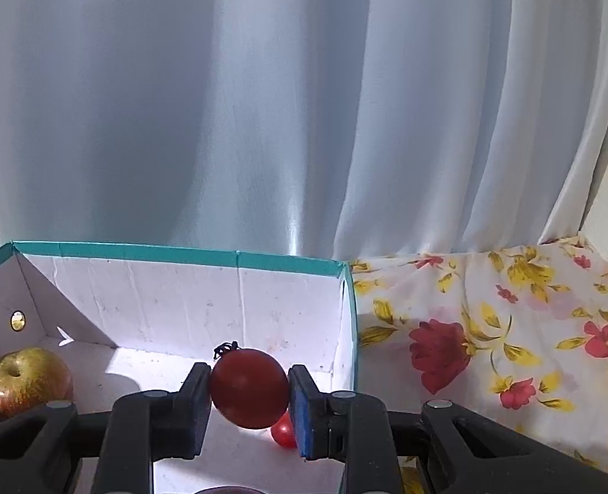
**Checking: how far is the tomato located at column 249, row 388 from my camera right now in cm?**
12.5cm

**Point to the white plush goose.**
This image doesn't seem to have a white plush goose in it.

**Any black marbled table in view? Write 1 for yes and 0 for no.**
0

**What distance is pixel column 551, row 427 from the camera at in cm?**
29.0cm

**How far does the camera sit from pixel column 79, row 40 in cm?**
29.1cm

